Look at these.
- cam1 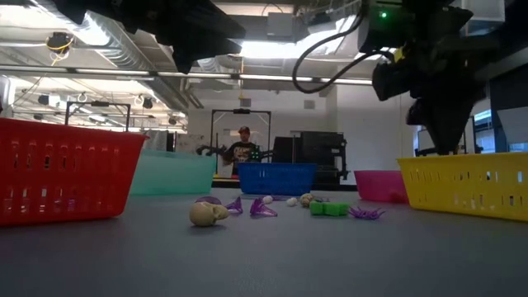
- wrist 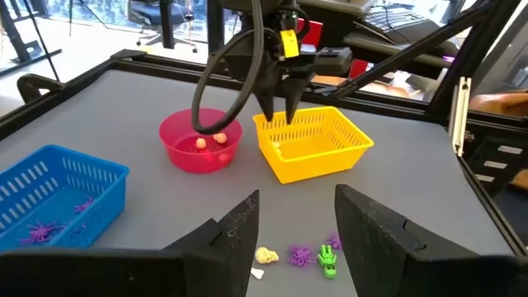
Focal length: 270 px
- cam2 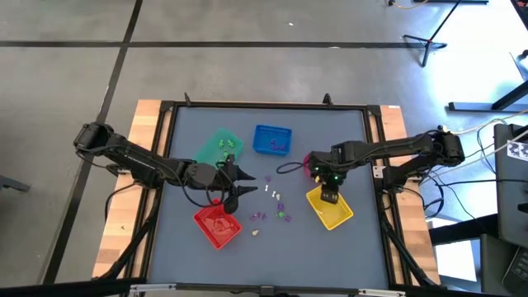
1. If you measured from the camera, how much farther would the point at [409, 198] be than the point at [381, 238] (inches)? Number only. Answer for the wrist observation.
12.5
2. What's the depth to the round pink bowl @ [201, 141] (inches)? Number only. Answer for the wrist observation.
16.1
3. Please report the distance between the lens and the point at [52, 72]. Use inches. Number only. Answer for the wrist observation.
87.1
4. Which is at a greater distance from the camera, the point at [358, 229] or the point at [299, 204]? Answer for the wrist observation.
point at [299, 204]
